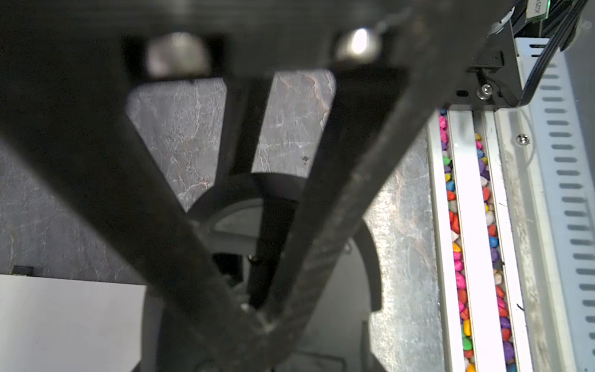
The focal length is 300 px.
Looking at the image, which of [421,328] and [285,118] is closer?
[421,328]

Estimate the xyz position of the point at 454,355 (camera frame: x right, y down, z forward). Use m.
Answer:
(0.116, 0.121, 0.244)

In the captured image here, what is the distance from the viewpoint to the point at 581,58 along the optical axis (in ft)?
1.064

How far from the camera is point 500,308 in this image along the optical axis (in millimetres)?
260

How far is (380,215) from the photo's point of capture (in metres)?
0.263

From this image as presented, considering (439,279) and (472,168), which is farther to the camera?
(472,168)

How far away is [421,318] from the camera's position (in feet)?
0.799

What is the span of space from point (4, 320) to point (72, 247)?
0.069m

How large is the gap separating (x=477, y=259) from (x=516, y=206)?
5.5 cm

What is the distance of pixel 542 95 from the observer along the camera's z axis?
0.310m

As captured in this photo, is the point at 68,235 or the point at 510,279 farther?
the point at 510,279

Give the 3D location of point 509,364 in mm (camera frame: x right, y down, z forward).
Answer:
(156, 127, 247)

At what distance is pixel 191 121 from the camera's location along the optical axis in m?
0.271

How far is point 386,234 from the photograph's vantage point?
259 millimetres

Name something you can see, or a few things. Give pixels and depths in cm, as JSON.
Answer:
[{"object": "laptop", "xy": [29, 354], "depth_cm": 19.4}]

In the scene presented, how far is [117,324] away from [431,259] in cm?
25.2

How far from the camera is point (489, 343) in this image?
0.248 metres

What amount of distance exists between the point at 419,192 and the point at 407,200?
1.2 cm
